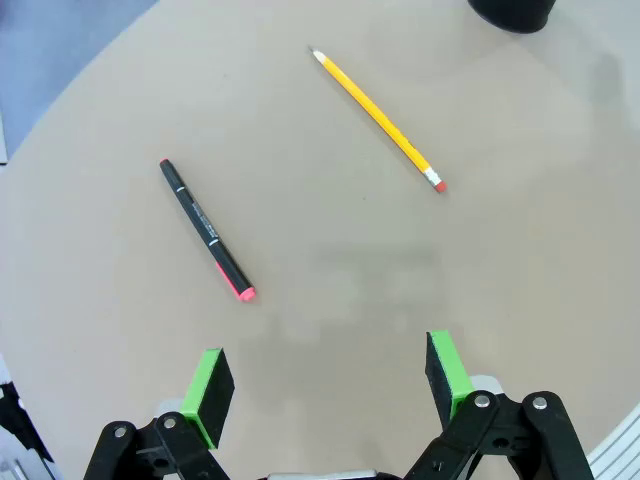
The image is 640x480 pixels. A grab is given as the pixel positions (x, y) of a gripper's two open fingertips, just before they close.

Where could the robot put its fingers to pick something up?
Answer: [[189, 238], [220, 211]]

